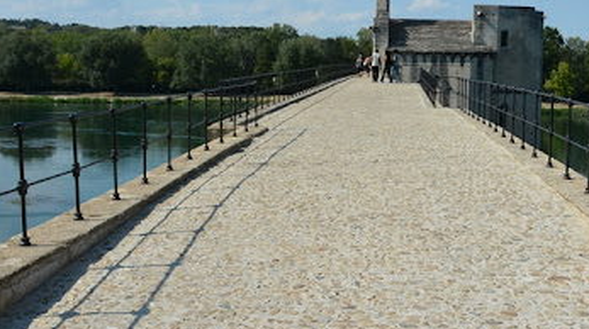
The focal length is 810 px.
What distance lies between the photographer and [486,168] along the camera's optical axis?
10.9m

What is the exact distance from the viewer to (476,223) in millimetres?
7373

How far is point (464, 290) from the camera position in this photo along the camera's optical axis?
5.32 m

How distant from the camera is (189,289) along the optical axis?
216 inches

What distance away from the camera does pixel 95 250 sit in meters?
6.64

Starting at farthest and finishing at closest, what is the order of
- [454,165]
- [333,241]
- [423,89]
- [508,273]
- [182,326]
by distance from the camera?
[423,89], [454,165], [333,241], [508,273], [182,326]

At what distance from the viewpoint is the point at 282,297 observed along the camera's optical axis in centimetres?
525

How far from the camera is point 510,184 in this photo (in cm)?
956

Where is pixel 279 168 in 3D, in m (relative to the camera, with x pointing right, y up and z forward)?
(-0.20, -0.06, 11.02)

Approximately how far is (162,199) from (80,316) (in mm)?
3940

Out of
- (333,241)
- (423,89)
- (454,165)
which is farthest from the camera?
(423,89)

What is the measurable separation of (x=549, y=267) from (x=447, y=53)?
43.7 m

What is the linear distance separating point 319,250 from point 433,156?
239 inches

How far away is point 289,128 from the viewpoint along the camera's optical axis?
1716cm

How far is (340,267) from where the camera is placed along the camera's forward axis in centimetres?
594

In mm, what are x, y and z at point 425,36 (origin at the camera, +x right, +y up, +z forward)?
(8162, 8019, 50045)

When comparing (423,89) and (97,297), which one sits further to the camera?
(423,89)

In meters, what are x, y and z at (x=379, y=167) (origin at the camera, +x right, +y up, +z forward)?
(1.16, -0.03, 11.06)

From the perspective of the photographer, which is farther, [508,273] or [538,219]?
[538,219]

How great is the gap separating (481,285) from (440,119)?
14.3 m

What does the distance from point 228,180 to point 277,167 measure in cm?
125

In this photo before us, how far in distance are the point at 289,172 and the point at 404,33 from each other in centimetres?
4061
